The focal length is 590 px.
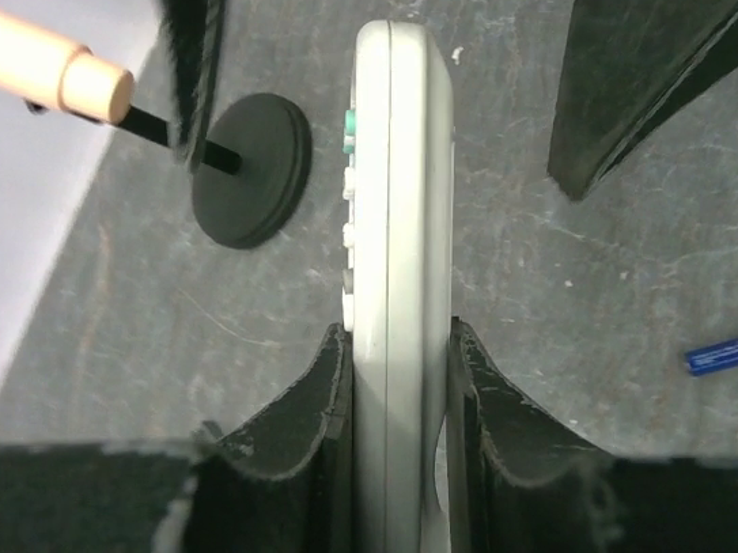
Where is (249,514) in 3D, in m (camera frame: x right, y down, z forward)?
(-0.009, 0.017, 0.044)

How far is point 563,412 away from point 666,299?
0.069 meters

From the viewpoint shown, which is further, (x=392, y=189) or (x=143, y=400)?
(x=143, y=400)

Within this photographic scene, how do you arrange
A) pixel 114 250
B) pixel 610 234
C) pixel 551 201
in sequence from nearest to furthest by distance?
pixel 610 234 → pixel 551 201 → pixel 114 250

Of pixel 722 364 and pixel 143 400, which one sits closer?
pixel 722 364

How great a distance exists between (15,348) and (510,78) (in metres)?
0.587

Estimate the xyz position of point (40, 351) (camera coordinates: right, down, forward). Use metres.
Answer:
(-0.324, 0.074, 0.607)

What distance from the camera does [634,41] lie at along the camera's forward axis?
0.122m

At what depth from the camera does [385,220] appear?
111mm

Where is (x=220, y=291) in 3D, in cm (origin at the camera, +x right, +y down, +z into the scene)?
(-10.7, 1.1, 44.0)

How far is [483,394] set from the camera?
3.77 inches

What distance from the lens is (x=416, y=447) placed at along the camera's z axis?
0.110 m

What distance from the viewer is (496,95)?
0.315m

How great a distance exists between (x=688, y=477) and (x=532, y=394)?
0.255 metres

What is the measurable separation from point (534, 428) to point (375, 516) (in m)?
0.042

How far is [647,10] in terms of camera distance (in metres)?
0.119

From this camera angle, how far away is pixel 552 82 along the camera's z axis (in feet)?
0.966

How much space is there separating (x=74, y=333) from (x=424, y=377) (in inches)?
21.23

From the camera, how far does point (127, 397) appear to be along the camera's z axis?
0.494 meters

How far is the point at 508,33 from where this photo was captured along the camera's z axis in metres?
0.317

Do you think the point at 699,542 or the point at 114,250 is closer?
the point at 699,542

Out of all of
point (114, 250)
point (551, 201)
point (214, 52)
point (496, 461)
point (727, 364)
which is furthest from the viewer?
point (114, 250)

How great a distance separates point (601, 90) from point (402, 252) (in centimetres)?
6.4
